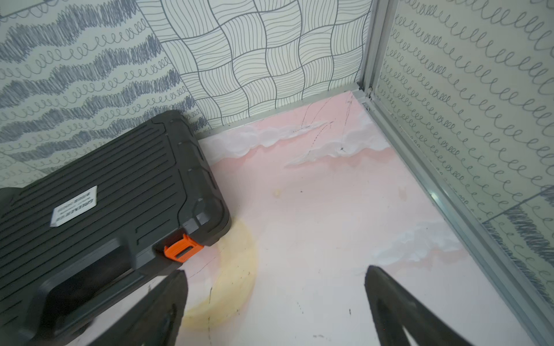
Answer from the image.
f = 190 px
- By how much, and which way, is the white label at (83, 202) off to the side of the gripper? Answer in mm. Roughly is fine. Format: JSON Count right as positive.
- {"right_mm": -307}
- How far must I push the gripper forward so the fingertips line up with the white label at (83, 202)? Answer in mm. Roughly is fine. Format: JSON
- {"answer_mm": 189}
